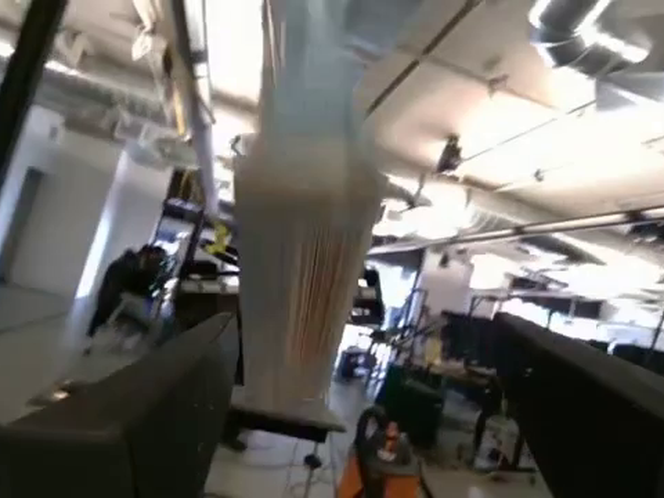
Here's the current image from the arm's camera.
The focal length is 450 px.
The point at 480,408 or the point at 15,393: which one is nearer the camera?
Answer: point at 15,393
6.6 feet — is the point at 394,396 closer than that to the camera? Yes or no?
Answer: no
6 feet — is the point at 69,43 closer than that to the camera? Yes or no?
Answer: no
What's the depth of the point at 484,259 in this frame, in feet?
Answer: 17.1
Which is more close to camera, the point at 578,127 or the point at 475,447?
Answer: point at 578,127
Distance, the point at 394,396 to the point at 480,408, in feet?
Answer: 3.1
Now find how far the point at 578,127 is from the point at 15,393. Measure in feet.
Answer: 13.9
